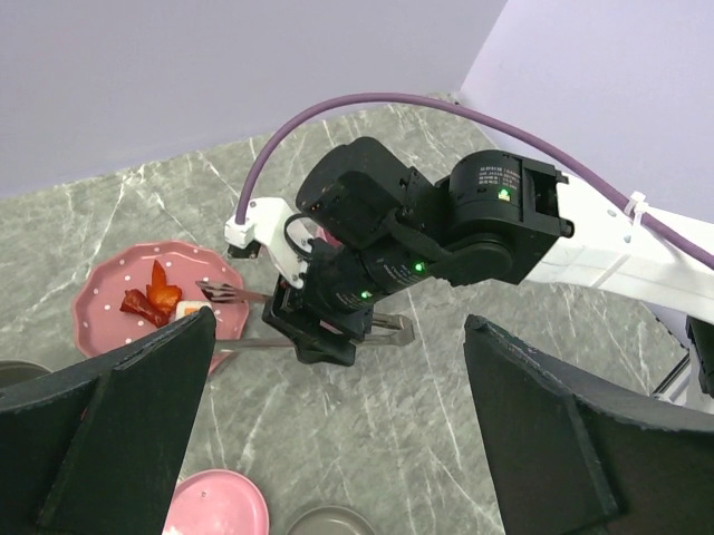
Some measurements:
Estimate the distance between the camera and the pink dotted plate located at (x=106, y=301). Use cm. Tell me briefly.
Answer:
It's about 52.2 centimeters away.
Assess if the surface at (x=264, y=449) is at a larger distance from the camera than the surface at (x=582, y=26). Return a boolean.
Answer:
false
closer to camera: the surface at (x=469, y=157) or the surface at (x=79, y=411)? Tell me briefly.
Answer:
The nearer one is the surface at (x=79, y=411).
Straight-line distance, the surface at (x=264, y=449) to the pink dotted plate located at (x=106, y=301)? Use cm. Tell me briefly.
Answer:
Best guess: 26.0 centimeters.
